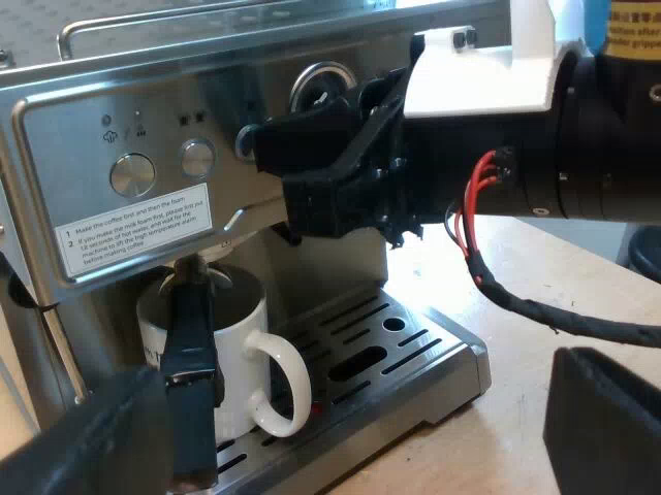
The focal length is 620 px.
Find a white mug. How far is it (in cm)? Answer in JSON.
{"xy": [246, 344], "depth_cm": 38.5}
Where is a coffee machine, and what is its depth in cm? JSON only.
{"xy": [129, 112], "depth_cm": 25.4}
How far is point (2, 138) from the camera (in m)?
0.228
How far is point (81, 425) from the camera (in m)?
0.092
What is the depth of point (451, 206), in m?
0.238
